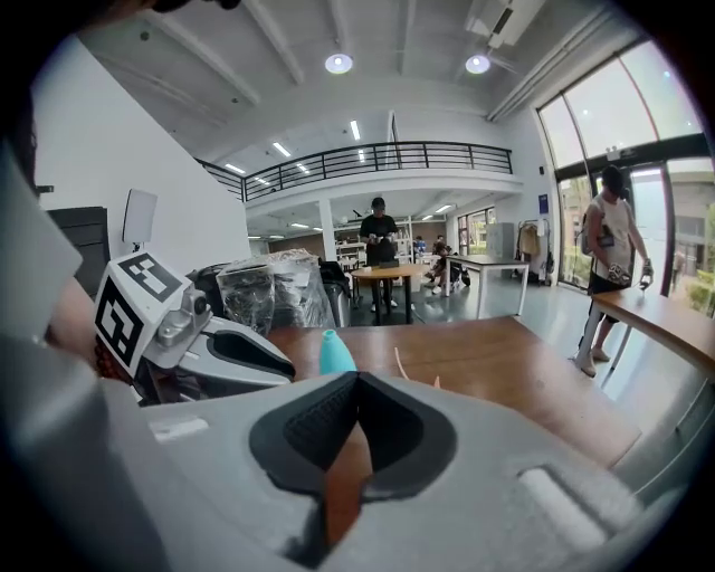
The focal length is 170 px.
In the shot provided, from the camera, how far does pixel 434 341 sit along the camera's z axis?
48.0 cm

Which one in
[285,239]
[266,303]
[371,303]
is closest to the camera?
[266,303]

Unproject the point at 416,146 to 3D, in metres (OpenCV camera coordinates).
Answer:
(1.339, -3.291, 3.171)

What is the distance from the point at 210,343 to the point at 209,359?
0.082 feet

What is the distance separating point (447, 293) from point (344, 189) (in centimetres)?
303.6

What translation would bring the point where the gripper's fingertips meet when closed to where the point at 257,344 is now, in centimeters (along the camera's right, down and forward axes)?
(-10.8, 1.2, 6.3)

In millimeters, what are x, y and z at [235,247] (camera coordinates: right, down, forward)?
(-1724, -556, 2016)

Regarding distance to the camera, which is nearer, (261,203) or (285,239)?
(261,203)

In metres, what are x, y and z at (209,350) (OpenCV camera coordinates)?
(-0.135, 0.057, 0.118)

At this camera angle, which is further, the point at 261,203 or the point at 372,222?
the point at 261,203

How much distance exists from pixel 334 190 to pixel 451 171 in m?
2.67

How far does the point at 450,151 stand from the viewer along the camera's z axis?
310.4cm

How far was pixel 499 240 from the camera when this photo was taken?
3.68 meters

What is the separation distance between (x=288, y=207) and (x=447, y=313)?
405.6 centimetres

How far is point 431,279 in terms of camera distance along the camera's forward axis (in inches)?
139.28

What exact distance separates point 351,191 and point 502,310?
362.2 cm

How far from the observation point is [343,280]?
73.22 inches

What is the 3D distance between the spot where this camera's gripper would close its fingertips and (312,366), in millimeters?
383

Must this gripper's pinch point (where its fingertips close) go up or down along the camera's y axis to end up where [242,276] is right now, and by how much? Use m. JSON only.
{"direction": "up", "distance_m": 0.108}

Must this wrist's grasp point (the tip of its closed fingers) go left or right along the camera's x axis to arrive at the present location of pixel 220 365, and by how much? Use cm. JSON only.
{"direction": "left", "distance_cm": 10.5}

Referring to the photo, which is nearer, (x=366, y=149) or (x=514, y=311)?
(x=514, y=311)

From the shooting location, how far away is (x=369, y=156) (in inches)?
135.23

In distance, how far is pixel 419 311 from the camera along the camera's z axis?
2.46m

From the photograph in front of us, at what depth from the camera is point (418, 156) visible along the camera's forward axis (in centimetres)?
325.0

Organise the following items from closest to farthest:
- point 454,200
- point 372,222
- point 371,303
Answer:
point 372,222, point 371,303, point 454,200

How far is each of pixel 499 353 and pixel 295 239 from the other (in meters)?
6.22

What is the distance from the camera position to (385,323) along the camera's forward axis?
2.12 meters
